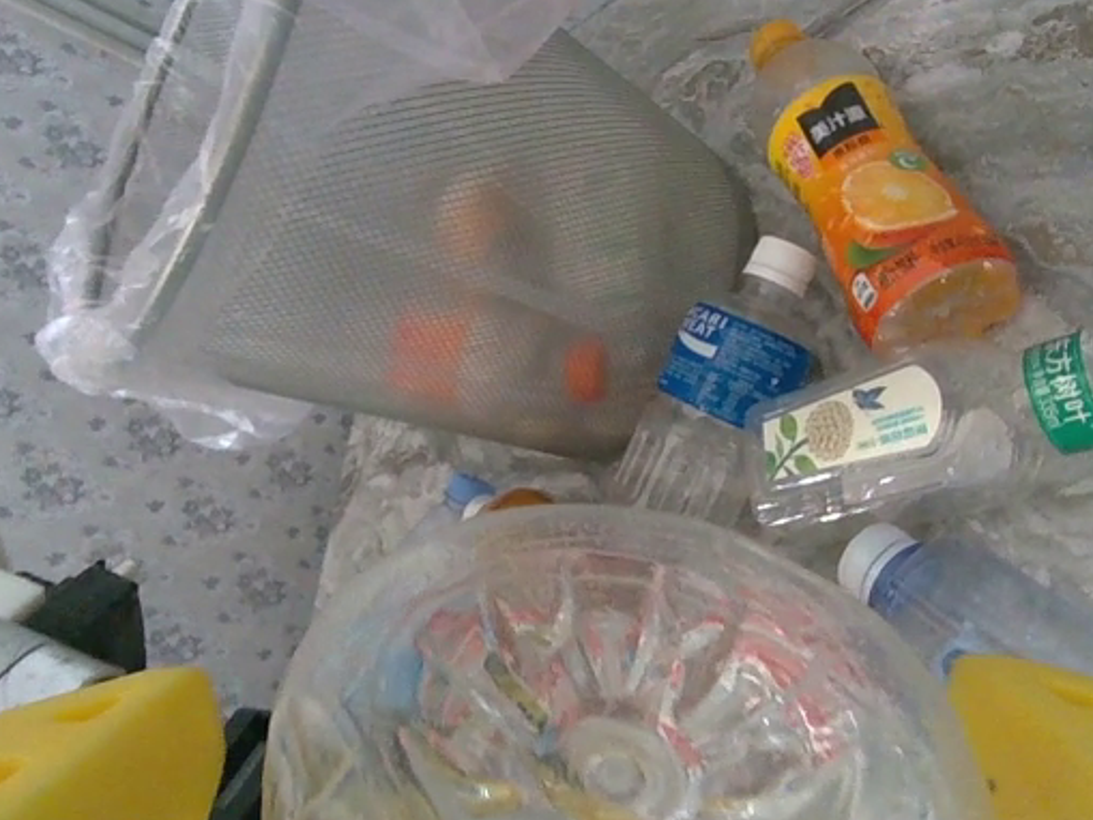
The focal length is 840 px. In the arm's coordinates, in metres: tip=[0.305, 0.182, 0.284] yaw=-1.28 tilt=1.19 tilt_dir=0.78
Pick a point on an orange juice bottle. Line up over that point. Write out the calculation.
Orange juice bottle: at (881, 213)
Where the gripper would land: right of the image
Offset right in the image ≈ -0.040 m
Offset up in the image ≈ 0.209 m
Image right, in the arm's axes = (cos(yaw), sin(yaw)) = (cos(-1.28), sin(-1.28)) = (0.287, -0.958)
Image up, in the arm's axes = (-sin(yaw), cos(yaw)) = (0.958, 0.287)
Move = offset right · image right + offset up · image up = -0.040 · (0.287, -0.958) + 0.209 · (0.958, 0.287) = (0.189, 0.098) m
New position = tip + move = (0.305, 0.182) + (0.189, 0.098) = (0.494, 0.280) m
Distance to move = √(0.189² + 0.098²) = 0.213 m
Lined up already (within 0.02 m)? 0.213 ≥ 0.02, so no
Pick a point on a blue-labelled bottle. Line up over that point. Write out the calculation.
Blue-labelled bottle: at (731, 374)
Where the gripper would land: right of the image
Offset right in the image ≈ -0.127 m
Offset up in the image ≈ 0.176 m
Image right, in the arm's axes = (cos(yaw), sin(yaw)) = (cos(-1.28), sin(-1.28)) = (0.287, -0.958)
Image up, in the arm's axes = (-sin(yaw), cos(yaw)) = (0.958, 0.287)
Move = offset right · image right + offset up · image up = -0.127 · (0.287, -0.958) + 0.176 · (0.958, 0.287) = (0.132, 0.172) m
New position = tip + move = (0.305, 0.182) + (0.132, 0.172) = (0.437, 0.354) m
Distance to move = √(0.132² + 0.172²) = 0.217 m
Lined up already (within 0.02 m)? 0.217 ≥ 0.02, so no
